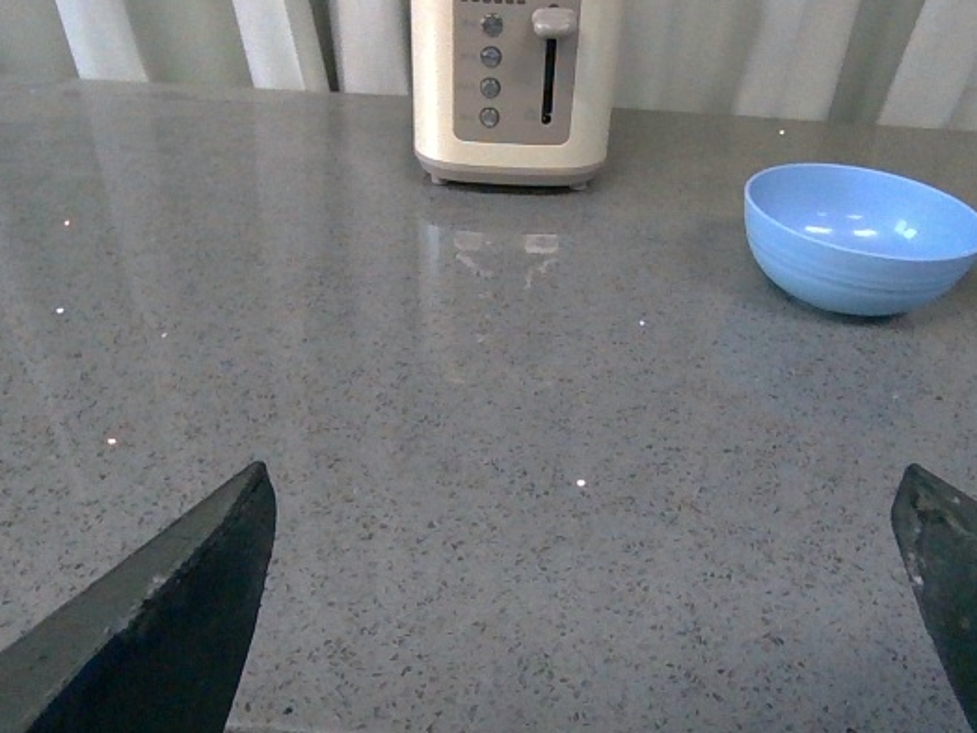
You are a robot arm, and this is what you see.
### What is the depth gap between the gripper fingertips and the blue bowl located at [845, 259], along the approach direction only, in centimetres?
27.2cm

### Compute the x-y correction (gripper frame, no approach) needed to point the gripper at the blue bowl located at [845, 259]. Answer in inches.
right by 6.5in, then down by 3.5in

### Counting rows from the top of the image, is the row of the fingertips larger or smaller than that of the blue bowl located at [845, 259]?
larger

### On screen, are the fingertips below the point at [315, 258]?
yes

